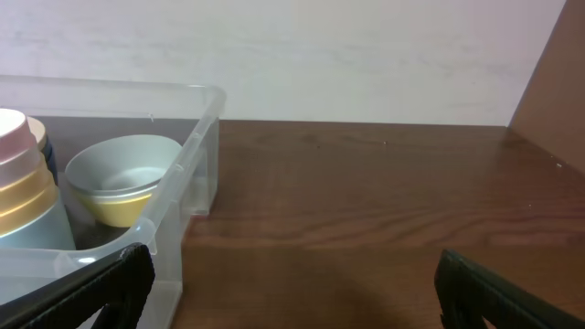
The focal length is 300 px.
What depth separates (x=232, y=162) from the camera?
0.477m

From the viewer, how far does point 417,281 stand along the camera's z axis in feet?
0.978

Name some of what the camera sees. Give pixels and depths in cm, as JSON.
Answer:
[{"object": "container", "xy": [187, 150], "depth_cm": 22.8}]

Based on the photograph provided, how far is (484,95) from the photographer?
0.611 m

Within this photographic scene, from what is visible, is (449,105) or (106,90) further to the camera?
(449,105)

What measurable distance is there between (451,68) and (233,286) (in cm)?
56.3

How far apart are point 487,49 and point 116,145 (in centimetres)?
65.5

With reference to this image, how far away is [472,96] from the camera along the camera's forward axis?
611mm

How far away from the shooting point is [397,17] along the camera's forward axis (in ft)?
1.719

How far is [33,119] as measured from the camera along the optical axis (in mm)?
330

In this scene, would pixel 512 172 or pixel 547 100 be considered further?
pixel 547 100

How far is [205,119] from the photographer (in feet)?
0.920

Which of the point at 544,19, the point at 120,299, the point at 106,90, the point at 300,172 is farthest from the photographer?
the point at 544,19

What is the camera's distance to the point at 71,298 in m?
0.062

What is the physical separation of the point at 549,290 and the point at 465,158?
271mm

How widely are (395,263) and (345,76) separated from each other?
378 mm

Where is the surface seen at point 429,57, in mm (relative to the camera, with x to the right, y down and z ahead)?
(267, -203, 565)

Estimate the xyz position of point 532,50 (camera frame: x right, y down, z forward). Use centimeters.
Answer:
(46.9, -21.8, 56.8)
